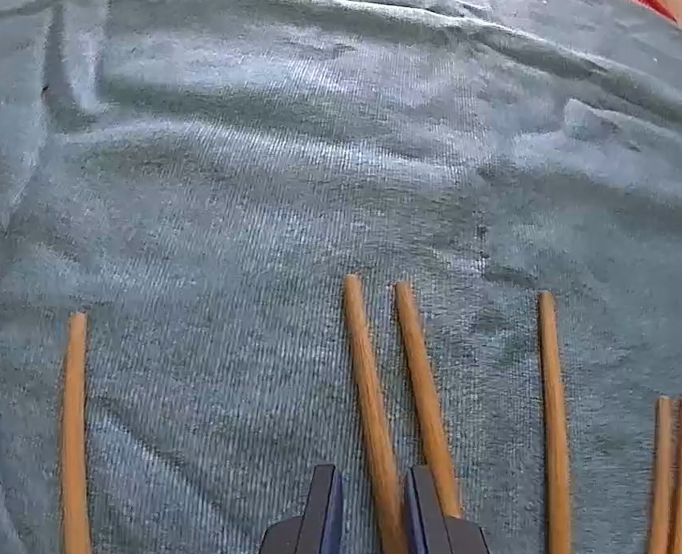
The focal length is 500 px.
Q1. Of the surface at (x=369, y=293) and the surface at (x=645, y=2), which one is farther from the camera? Use a full sentence.
A1. Given the surface at (x=645, y=2) and the surface at (x=369, y=293), the farther one from the lens is the surface at (x=645, y=2).

Q2. is the surface at (x=290, y=99) behind the surface at (x=69, y=215) depth-wise
A2. yes

Q3. For the surface at (x=354, y=221) and the surface at (x=372, y=395), which is farther from the camera? Use a full sentence.
A3. When the surface at (x=354, y=221) and the surface at (x=372, y=395) are compared by camera distance, the farther is the surface at (x=354, y=221).

